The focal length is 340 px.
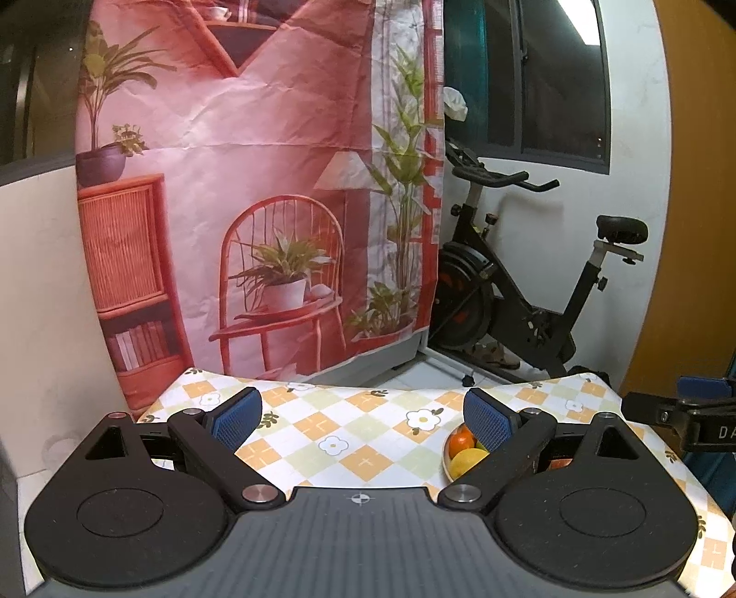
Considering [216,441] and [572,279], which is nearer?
[216,441]

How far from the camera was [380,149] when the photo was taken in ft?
3.495

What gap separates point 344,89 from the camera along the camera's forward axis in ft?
2.930

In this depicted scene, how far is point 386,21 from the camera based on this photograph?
0.885 metres

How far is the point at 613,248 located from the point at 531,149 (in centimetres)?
74.3

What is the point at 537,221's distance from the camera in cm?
140.5

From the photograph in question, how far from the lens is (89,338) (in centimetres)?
65.0

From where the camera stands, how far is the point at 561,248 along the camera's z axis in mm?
1342

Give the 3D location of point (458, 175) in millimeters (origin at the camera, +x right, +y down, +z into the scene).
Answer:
(358, -494, 1165)

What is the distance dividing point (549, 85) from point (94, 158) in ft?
5.974

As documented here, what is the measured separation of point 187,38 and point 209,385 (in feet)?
2.647

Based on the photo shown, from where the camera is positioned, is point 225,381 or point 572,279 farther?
point 572,279

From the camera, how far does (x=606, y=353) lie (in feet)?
4.214

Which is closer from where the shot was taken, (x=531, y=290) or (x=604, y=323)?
(x=604, y=323)

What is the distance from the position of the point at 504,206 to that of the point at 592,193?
18.01 inches

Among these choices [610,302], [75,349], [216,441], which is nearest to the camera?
[216,441]

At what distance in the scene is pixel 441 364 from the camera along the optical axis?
1.619 m

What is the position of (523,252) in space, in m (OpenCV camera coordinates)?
(0.770, -0.277, 1.499)

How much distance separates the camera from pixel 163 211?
68.0cm

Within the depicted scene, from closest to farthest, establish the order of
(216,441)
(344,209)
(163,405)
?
(216,441) → (163,405) → (344,209)

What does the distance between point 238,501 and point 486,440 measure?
0.287ft

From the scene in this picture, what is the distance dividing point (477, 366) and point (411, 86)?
1.236 metres

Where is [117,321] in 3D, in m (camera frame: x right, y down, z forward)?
(-0.578, 0.027, 0.671)
